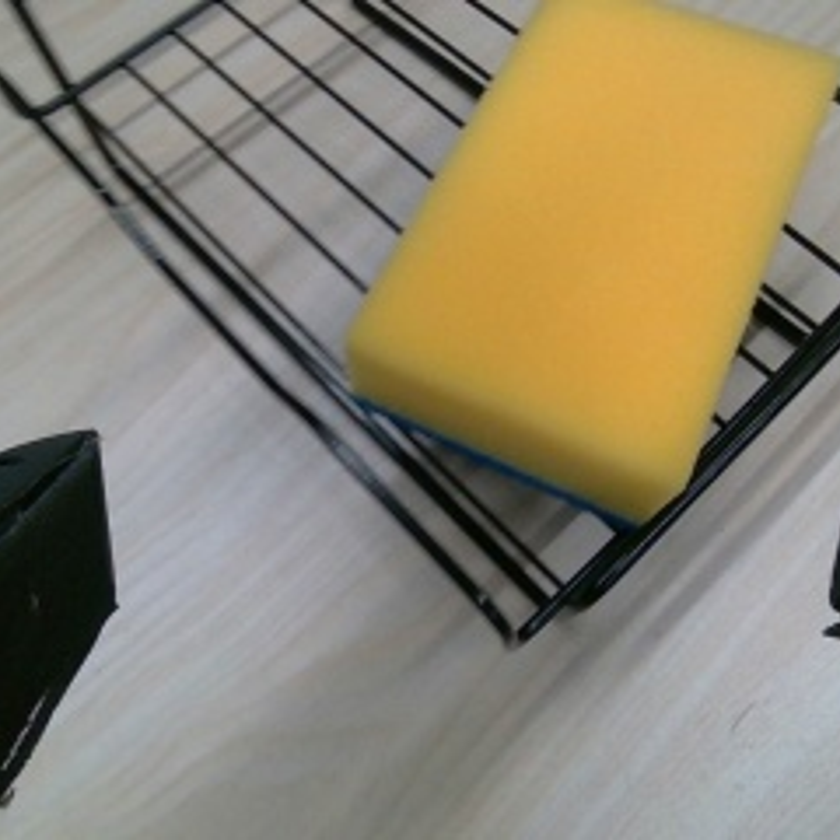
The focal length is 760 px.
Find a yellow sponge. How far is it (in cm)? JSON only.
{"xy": [547, 323], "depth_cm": 14.4}
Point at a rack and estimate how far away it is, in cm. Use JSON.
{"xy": [257, 134], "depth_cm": 25.0}
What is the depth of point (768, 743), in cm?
17.7
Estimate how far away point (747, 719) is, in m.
0.179
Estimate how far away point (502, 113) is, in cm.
16.3
